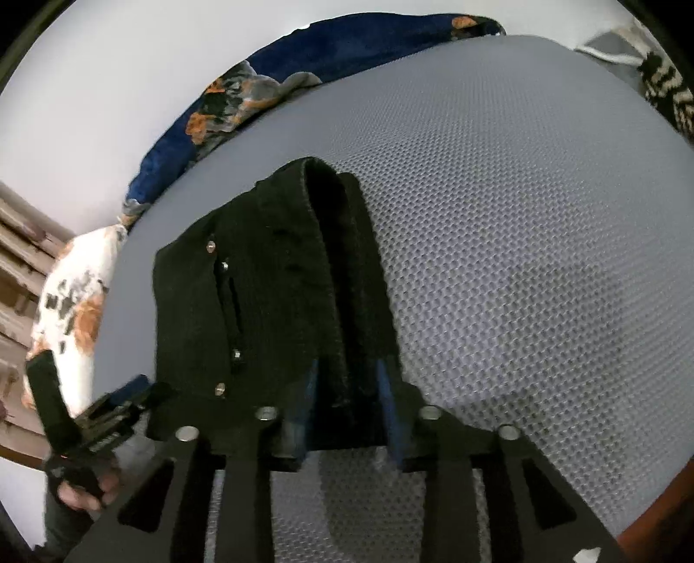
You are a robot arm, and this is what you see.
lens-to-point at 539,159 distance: 15.3 centimeters
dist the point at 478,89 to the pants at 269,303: 31.7 centimeters
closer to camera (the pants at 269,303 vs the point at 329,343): The point at 329,343
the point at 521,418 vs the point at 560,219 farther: The point at 560,219
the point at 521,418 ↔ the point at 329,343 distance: 11.1 centimeters
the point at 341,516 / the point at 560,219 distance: 23.7 centimeters
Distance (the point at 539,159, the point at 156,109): 72.7 centimeters
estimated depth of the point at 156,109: 39.5 centimeters
